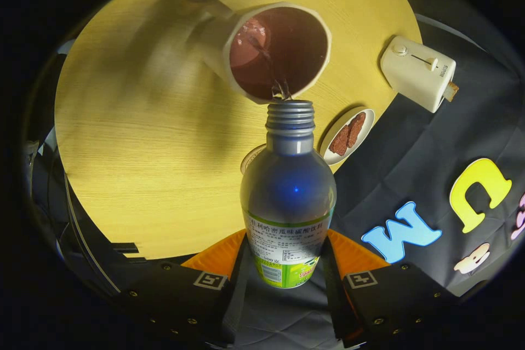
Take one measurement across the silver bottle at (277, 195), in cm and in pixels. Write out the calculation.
Actual size ≈ 5.5 cm
Edge pixels: (241, 202), (335, 185)
Size in the image = √((335 - 241)² + (202 - 185)²) = 96 px
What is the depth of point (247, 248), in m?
0.116
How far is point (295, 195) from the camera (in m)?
0.088
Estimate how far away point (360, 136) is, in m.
0.524
